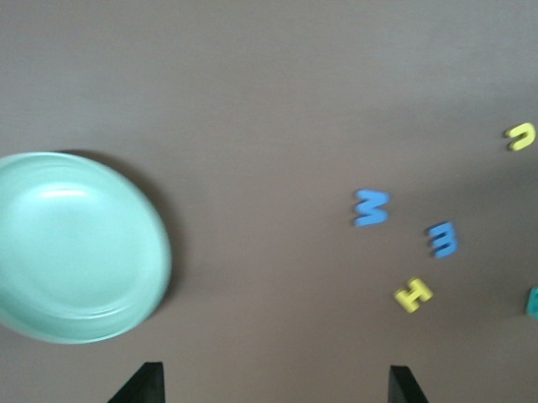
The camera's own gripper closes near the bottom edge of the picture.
gripper-frame up/down to the mint green plate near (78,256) ... up by 2.5 cm
axial distance tip to the mint green plate ... 23.4 cm
the mint green plate offset left or right of the fingertips ... left by 22.3 cm
